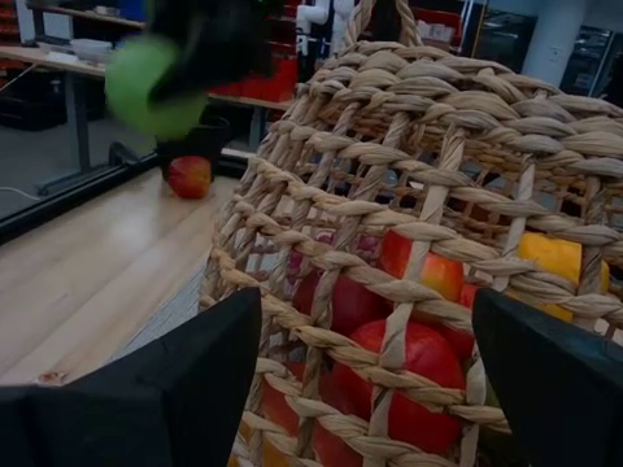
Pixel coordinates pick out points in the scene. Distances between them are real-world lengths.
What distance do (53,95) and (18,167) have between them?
94.3cm

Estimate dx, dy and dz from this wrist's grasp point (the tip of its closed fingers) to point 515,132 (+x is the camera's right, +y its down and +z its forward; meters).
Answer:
(0.056, -0.056, 0.037)

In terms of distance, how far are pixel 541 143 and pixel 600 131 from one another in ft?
0.071

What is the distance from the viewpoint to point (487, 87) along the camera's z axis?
0.157 metres

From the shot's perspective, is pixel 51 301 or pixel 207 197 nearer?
pixel 51 301

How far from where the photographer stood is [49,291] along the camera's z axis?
39.9 cm

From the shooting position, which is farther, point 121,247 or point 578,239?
point 121,247

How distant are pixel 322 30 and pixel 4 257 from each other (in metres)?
2.116

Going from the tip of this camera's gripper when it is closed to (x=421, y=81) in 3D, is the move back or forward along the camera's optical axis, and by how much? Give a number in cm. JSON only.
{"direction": "forward", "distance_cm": 5.0}

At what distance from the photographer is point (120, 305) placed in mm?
394

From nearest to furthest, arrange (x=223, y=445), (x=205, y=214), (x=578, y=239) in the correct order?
1. (x=223, y=445)
2. (x=578, y=239)
3. (x=205, y=214)

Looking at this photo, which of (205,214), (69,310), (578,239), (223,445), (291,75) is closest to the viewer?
(223,445)

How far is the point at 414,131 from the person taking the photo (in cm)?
16.3

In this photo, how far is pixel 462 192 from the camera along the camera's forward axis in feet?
0.452

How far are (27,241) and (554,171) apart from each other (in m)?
0.514

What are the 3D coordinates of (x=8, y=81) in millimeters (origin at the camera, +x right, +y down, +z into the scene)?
(-2411, -1216, 3485)

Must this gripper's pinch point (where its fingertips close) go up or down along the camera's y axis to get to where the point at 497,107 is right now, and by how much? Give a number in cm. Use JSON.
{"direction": "up", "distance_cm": 6.6}

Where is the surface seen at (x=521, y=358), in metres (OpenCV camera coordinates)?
(0.042, 0.025, 0.082)

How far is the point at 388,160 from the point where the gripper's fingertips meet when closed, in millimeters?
63

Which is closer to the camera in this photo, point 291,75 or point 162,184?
point 162,184

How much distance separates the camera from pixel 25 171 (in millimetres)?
2947

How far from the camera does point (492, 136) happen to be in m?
0.146

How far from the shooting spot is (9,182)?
2755mm

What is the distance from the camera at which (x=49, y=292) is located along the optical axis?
0.397 meters

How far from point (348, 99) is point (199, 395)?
0.447ft

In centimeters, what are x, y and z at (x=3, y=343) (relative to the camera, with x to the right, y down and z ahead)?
(-23.8, 8.5, 33.6)

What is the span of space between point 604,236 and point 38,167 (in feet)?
11.718
